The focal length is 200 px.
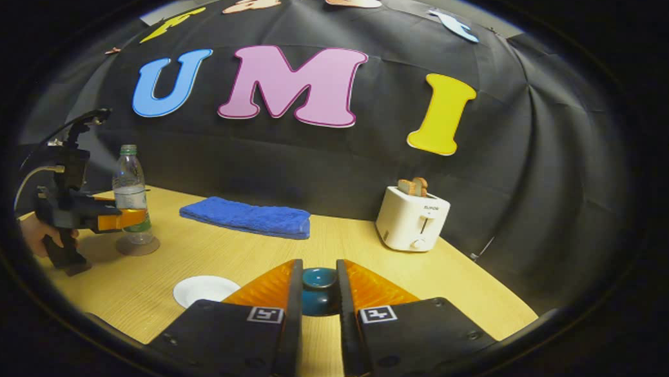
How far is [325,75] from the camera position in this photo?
42.0 cm

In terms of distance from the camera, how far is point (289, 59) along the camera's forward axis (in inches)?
15.29

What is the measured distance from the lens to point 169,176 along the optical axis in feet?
1.664

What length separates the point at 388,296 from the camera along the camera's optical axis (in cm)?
8.6

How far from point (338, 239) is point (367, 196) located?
185 millimetres

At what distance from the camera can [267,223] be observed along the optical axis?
0.442 m

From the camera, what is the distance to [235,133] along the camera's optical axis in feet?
1.546

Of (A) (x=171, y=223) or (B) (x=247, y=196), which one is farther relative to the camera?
(B) (x=247, y=196)

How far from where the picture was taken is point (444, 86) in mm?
426

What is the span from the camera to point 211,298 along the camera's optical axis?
165 millimetres

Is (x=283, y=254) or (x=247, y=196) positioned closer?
(x=283, y=254)

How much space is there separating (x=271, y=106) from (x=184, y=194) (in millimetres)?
458

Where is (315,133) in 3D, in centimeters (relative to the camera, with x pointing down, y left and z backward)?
(-16.4, 4.8, -49.4)

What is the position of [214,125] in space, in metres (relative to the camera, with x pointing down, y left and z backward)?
(-0.212, 0.338, -0.451)

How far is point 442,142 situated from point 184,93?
0.818 metres

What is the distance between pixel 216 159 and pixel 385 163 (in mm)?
495

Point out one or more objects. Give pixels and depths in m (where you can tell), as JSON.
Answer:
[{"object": "wooden table", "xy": [265, 253], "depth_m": 0.346}, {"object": "folded blue towel", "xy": [246, 219], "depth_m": 0.445}, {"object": "white toaster", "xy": [414, 219], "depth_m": 0.407}, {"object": "bottle", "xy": [129, 191]}, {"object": "teal teacup lid", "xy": [318, 280], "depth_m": 0.118}]
